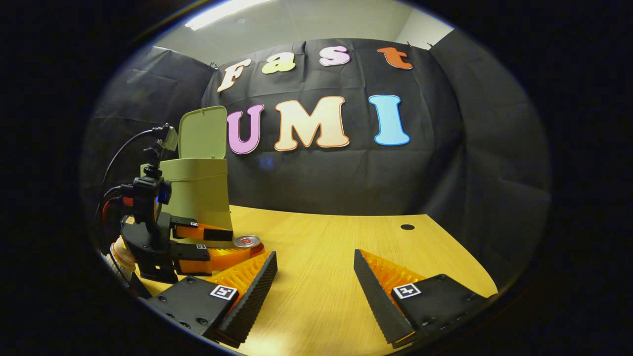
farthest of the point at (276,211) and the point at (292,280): The point at (276,211)
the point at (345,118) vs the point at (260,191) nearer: The point at (345,118)
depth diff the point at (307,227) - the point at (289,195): -21 centimetres
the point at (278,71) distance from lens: 74 centimetres
